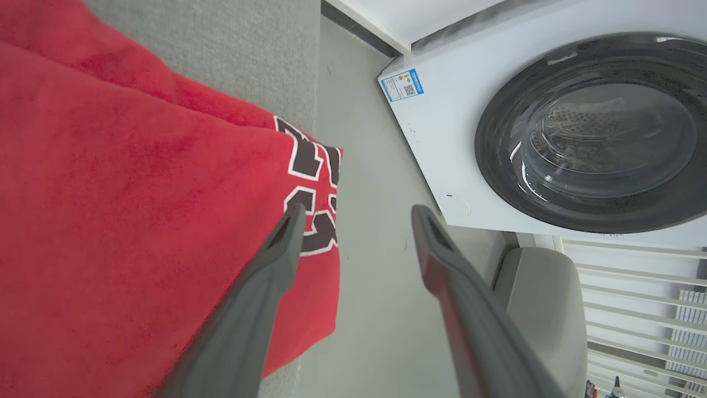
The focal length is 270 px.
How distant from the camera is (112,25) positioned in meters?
0.11

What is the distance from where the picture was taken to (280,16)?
0.566 ft

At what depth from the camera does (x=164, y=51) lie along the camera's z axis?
12.3 cm

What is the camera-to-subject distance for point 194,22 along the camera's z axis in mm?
132

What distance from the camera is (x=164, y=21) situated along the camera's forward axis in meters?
0.12

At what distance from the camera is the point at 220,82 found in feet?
0.47

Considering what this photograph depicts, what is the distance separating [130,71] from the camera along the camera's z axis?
105 mm
